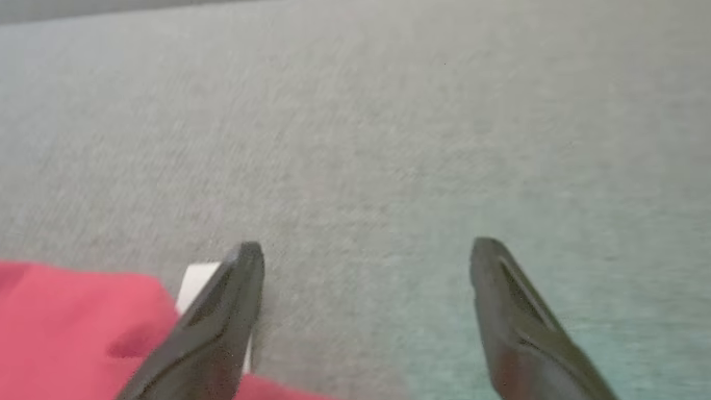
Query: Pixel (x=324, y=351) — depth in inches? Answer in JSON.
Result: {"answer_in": 5.4}
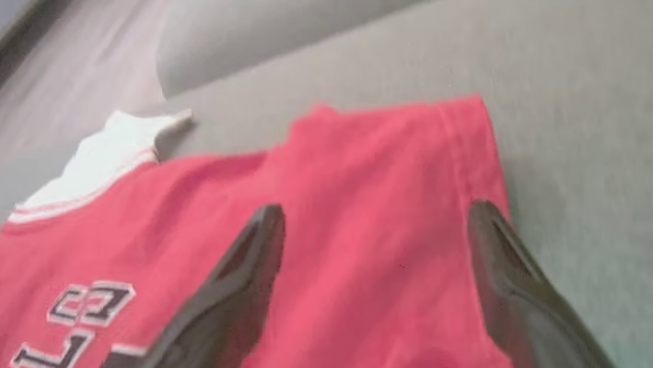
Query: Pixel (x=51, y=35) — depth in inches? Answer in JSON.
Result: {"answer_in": 98.5}
